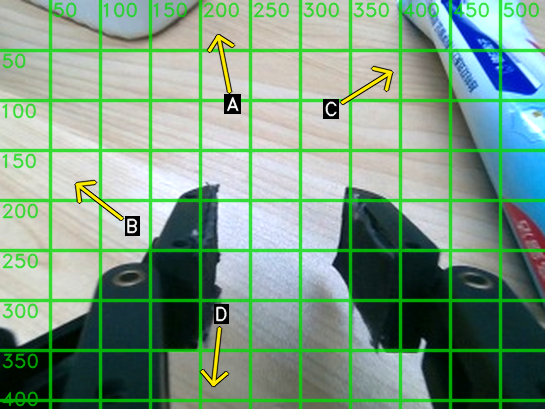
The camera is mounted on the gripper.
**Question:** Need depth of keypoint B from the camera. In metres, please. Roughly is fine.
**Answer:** 0.14m

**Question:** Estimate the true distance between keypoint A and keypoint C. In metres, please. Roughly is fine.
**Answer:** 0.09m

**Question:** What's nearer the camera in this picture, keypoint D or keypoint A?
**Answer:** keypoint D

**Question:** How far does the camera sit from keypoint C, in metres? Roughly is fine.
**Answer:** 0.18m

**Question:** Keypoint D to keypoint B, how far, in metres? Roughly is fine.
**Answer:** 0.09m

